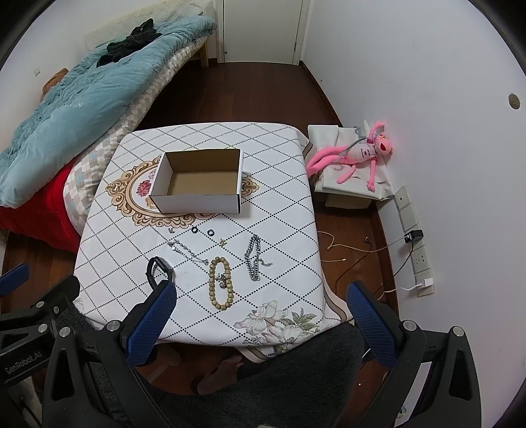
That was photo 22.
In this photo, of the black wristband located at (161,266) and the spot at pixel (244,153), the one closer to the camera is the black wristband located at (161,266).
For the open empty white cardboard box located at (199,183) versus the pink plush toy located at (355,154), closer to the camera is the open empty white cardboard box.
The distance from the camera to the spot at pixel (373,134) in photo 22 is 74.7 cm.
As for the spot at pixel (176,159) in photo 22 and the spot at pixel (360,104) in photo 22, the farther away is the spot at pixel (360,104) in photo 22.
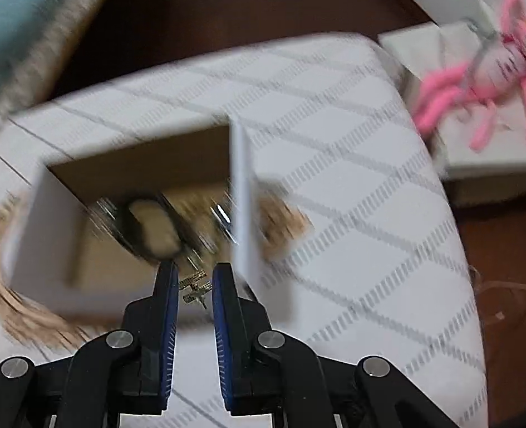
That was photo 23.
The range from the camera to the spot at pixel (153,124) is 35.0 cm.
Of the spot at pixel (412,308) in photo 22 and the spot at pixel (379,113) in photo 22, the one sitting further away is the spot at pixel (379,113) in photo 22.
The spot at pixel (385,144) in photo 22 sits 68.2 cm from the camera.
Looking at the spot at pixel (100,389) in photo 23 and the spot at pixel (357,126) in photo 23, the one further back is the spot at pixel (357,126) in photo 23.
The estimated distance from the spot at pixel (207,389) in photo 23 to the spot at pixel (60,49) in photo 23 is 79.2 cm.
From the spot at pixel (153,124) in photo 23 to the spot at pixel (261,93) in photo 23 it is 12.1 cm.
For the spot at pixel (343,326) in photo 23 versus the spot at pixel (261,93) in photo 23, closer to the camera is the spot at pixel (343,326) in photo 23.
